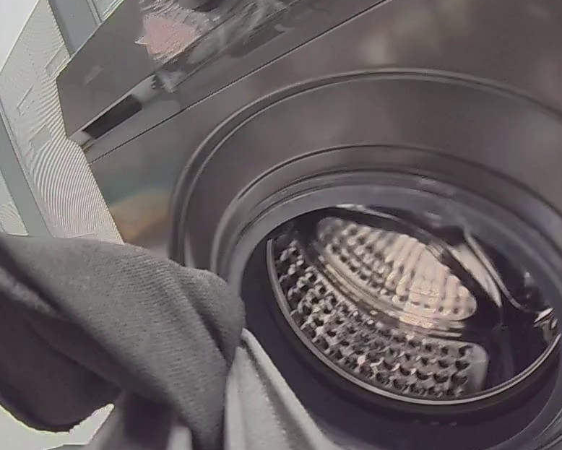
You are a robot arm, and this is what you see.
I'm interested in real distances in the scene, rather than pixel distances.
Straight-line distance, pixel (248, 0) to pixel (197, 28): 50 mm.
Pixel (248, 0) has a depth from the camera of 212 mm.
Along the camera's viewing axis, pixel (84, 86) is 349 mm out.
